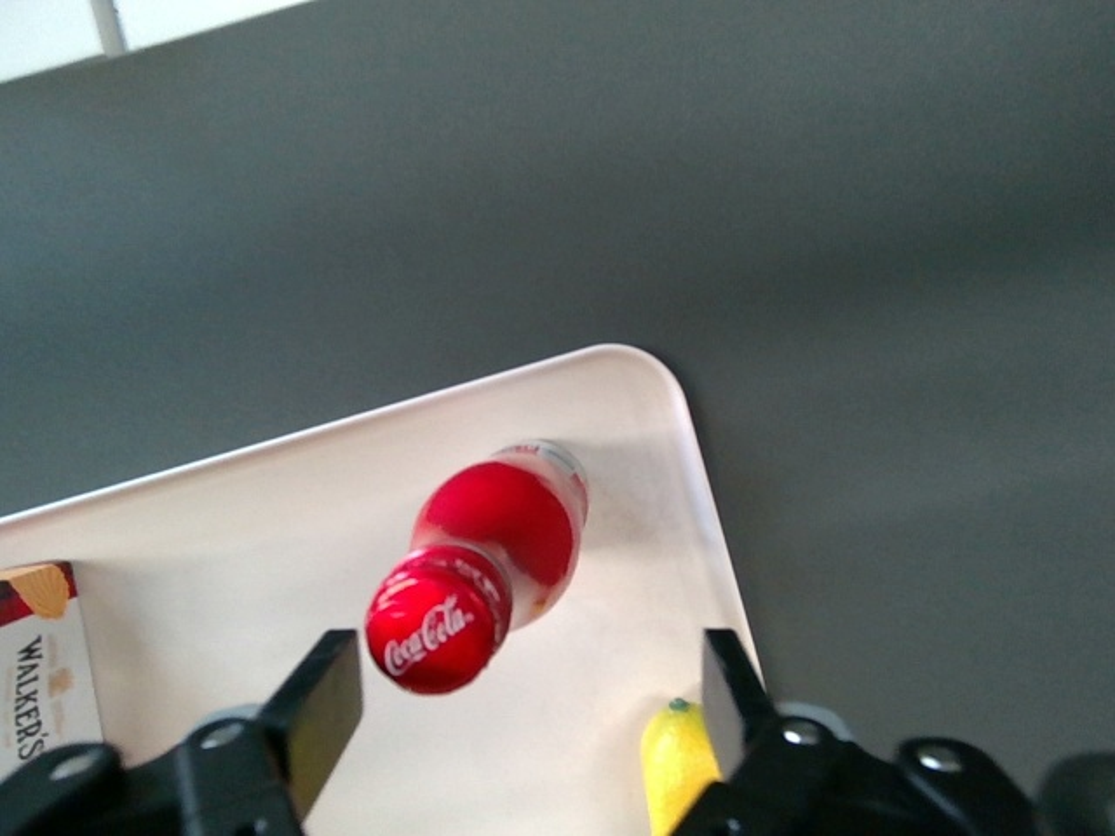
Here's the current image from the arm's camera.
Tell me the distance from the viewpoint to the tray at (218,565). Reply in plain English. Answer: The range from the camera to the tray at (218,565) is 31.8 centimetres.
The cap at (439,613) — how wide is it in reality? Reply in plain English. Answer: The span of the cap at (439,613) from edge to edge is 3.3 centimetres.
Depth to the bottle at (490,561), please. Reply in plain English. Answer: The z-distance from the camera to the bottle at (490,561) is 16.1 centimetres.
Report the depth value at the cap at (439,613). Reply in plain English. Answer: The camera sees the cap at (439,613) at a depth of 14.5 centimetres.
